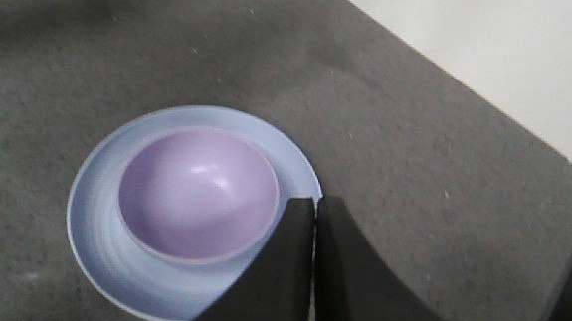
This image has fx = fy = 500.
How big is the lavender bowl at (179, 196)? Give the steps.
Actual size ≈ 13.3 cm
Opposite edges: (118, 196), (279, 196)
Size in the image = 279 − 118 = 161 px
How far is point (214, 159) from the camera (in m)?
0.486
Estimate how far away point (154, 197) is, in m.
0.451
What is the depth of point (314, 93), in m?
0.618
